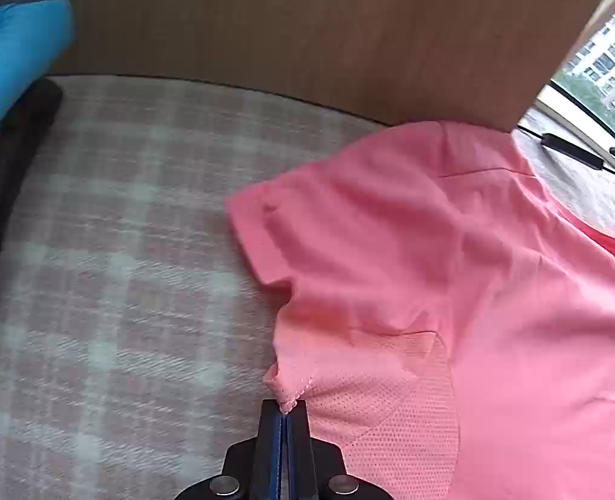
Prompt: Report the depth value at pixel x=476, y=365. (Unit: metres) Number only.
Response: 0.172

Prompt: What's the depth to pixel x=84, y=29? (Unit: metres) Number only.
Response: 0.178

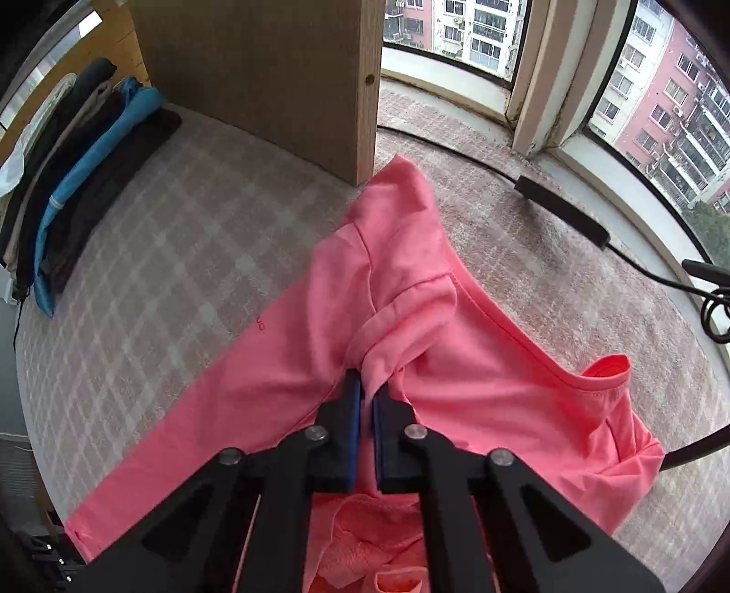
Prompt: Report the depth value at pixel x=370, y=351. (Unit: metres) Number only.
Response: 0.112

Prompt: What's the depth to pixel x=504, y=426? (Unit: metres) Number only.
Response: 0.116

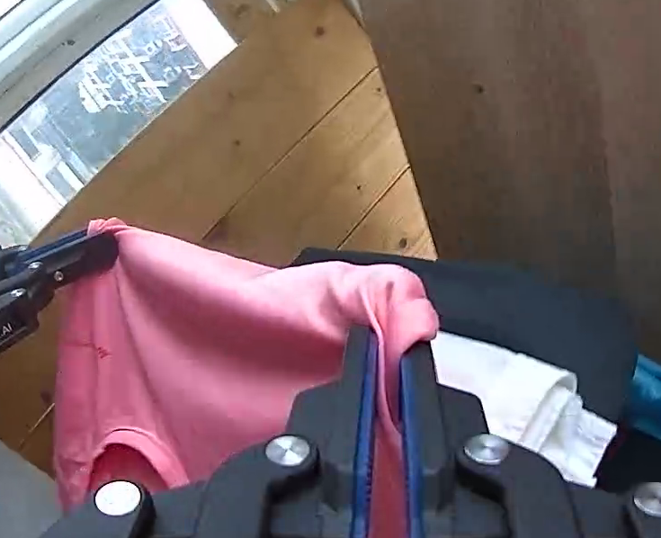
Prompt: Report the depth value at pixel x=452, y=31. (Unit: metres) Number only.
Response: 0.316

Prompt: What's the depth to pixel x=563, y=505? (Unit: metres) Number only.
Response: 0.067

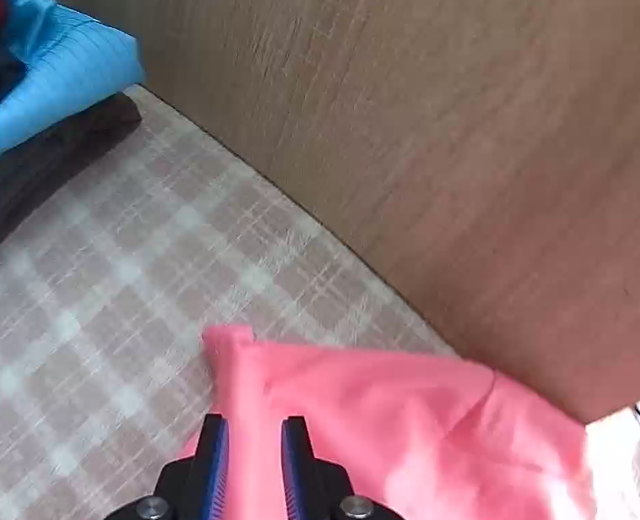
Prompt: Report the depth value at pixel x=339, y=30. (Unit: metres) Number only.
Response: 0.158

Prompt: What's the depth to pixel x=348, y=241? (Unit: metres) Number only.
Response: 0.207

